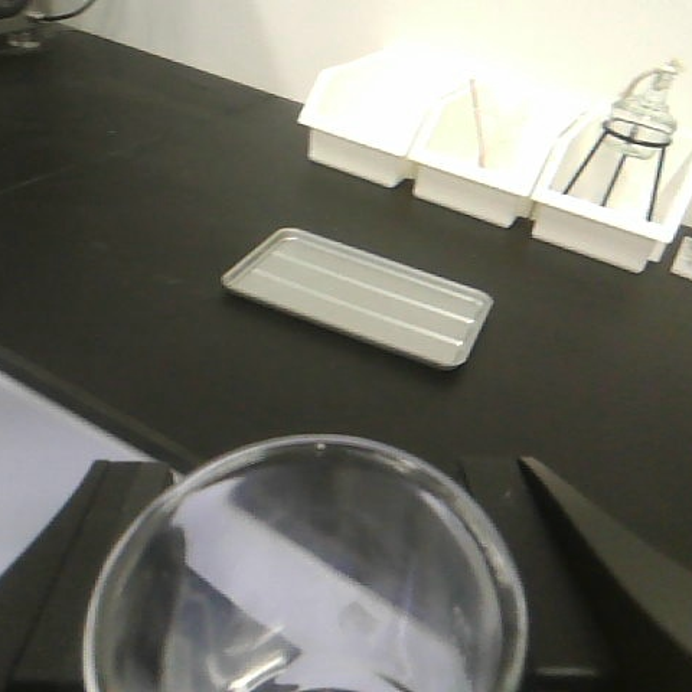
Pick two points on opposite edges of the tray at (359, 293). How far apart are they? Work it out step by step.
Physical size ≈ 23.8 cm
Opposite edges: (249, 253), (476, 335)
Apparent size = sqrt((476 - 249)^2 + (335 - 253)^2) = 241 px
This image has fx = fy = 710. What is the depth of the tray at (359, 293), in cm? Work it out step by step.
Depth = focal length * physical size / apparent size = 710 * 23.8 / 241 = 70.1 cm
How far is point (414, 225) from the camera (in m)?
0.852
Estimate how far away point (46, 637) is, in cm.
8.0
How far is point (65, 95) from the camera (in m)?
1.057
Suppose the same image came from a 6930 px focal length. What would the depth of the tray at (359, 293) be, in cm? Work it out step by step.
Depth = focal length * physical size / apparent size = 6930 * 23.8 / 241 = 684.4 cm
